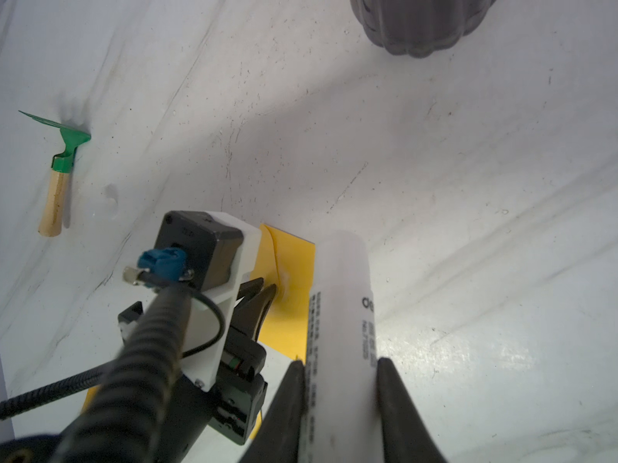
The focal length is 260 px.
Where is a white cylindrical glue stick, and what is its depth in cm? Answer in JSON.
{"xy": [341, 420], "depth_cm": 6.8}
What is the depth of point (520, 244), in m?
0.183
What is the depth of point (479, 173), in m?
0.189
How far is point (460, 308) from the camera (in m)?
0.200
